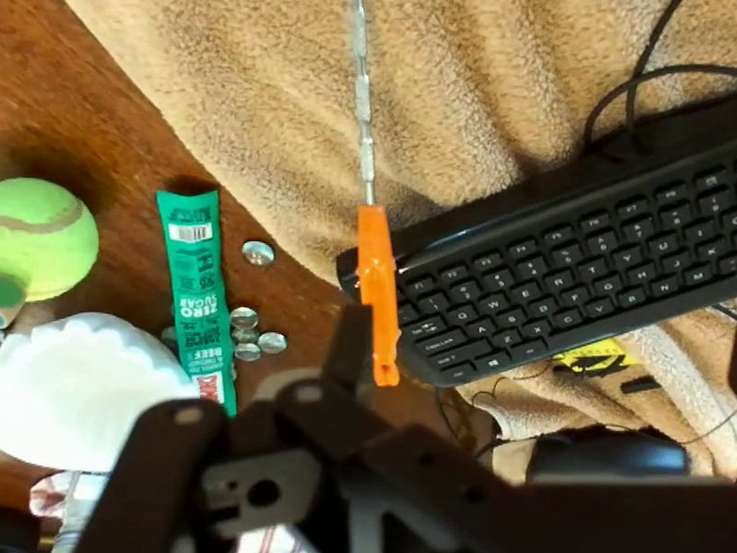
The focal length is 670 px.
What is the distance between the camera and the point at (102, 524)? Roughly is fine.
4 inches.
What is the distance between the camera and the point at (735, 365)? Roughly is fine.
6 inches.
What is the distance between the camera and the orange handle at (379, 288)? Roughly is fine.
13 inches.
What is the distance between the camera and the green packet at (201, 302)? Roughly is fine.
16 inches.
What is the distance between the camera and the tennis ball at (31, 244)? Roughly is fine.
13 inches.
